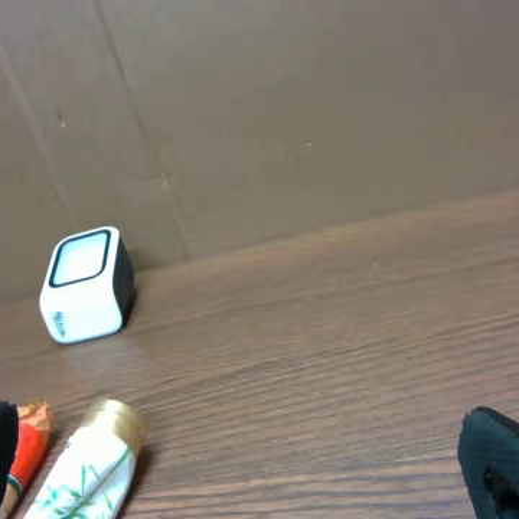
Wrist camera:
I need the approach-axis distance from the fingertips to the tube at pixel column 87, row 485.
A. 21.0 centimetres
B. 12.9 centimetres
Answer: B. 12.9 centimetres
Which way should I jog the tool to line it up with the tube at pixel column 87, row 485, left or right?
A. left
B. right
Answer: A. left
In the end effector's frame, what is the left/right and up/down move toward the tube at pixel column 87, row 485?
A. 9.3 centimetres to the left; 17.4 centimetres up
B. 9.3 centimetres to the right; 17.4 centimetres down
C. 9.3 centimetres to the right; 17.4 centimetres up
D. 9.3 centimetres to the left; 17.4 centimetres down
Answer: D. 9.3 centimetres to the left; 17.4 centimetres down
